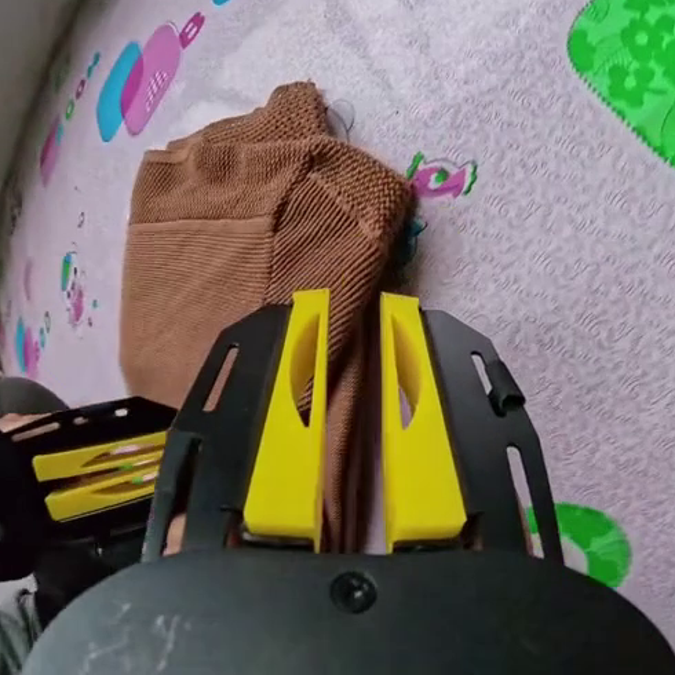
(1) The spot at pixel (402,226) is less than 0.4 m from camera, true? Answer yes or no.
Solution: yes
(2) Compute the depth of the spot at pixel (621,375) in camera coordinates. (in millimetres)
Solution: 152 mm
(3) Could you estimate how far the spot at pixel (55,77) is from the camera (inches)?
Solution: 22.2 in
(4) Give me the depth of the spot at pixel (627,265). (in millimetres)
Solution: 143 mm
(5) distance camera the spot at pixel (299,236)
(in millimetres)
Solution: 198 mm
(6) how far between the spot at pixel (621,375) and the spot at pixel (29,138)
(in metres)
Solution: 1.106 m
